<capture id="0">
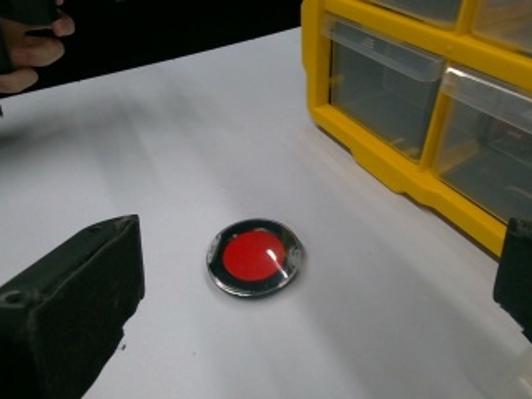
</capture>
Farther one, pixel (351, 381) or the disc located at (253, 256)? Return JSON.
{"value": "disc located at (253, 256)"}
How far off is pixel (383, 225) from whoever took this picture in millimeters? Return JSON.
{"value_mm": 256}
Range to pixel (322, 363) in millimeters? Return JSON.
{"value_mm": 189}
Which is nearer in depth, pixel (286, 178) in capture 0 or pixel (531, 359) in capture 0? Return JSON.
{"value": "pixel (531, 359) in capture 0"}
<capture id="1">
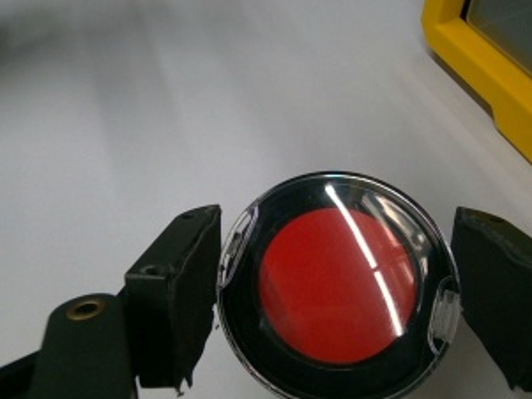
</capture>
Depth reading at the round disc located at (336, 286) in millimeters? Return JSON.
{"value_mm": 83}
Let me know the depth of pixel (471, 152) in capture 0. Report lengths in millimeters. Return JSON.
{"value_mm": 221}
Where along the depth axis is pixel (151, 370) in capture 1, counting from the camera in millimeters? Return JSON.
{"value_mm": 70}
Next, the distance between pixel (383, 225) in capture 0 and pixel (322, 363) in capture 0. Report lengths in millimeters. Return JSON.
{"value_mm": 110}
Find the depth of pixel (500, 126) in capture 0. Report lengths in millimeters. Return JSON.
{"value_mm": 199}
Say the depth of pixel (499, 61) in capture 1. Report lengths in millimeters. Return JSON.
{"value_mm": 186}
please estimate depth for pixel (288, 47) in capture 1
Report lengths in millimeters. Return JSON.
{"value_mm": 254}
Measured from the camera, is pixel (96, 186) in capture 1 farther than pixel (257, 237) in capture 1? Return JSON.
{"value": true}
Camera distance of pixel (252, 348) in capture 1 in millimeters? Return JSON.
{"value_mm": 81}
